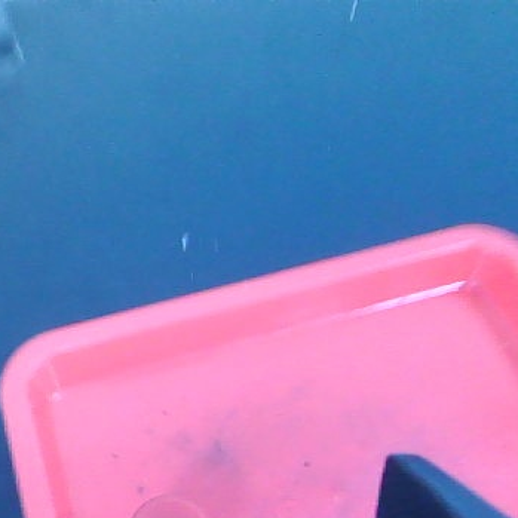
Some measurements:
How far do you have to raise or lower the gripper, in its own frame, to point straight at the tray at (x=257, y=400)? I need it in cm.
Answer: Down by 13.2 cm
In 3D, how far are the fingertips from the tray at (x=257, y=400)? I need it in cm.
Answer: Approx. 32.5 cm
